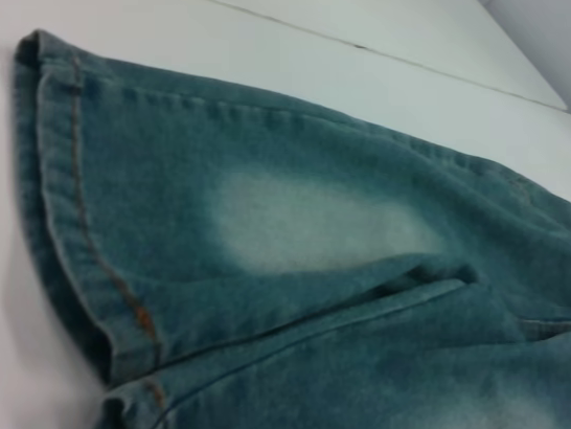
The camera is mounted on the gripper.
<question>The legs at (414, 286) is how far from the camera?
Options: 542 millimetres | 305 millimetres</question>
<answer>305 millimetres</answer>
<question>The spot at pixel (418, 329) is how far from the camera?
Options: 158 millimetres | 296 millimetres</question>
<answer>296 millimetres</answer>
<question>The spot at pixel (315, 221) is how far from the camera?
Options: 34 millimetres | 346 millimetres | 74 millimetres | 160 millimetres</question>
<answer>346 millimetres</answer>
<question>The spot at pixel (493, 147) is how far from the camera?
Options: 615 millimetres | 1851 millimetres | 1067 millimetres | 3213 millimetres</question>
<answer>615 millimetres</answer>
<question>The spot at pixel (329, 26) is how far from the camera?
Options: 569 millimetres | 323 millimetres | 104 millimetres | 183 millimetres</question>
<answer>569 millimetres</answer>
<question>The spot at pixel (543, 243) is how far from the camera?
Options: 642 millimetres | 306 millimetres | 443 millimetres</question>
<answer>443 millimetres</answer>
<question>distance from camera to the spot at pixel (99, 55)?
Options: 719 millimetres | 340 millimetres | 1522 millimetres | 160 millimetres</question>
<answer>340 millimetres</answer>
